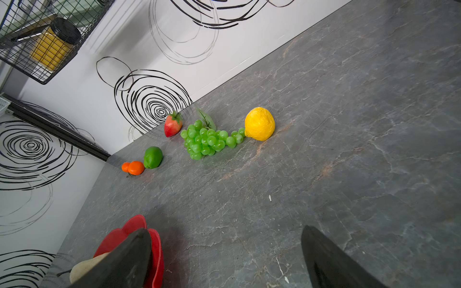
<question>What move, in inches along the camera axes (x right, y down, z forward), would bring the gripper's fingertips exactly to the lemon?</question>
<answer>(2.4, -3.2, 7.1)</answer>
